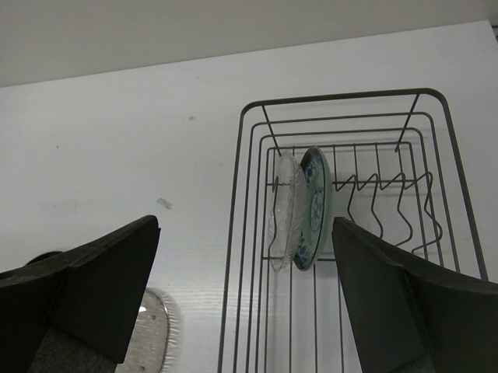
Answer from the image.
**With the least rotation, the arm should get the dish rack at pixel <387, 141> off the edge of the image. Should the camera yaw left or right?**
left

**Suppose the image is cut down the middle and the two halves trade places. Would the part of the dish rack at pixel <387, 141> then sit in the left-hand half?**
yes

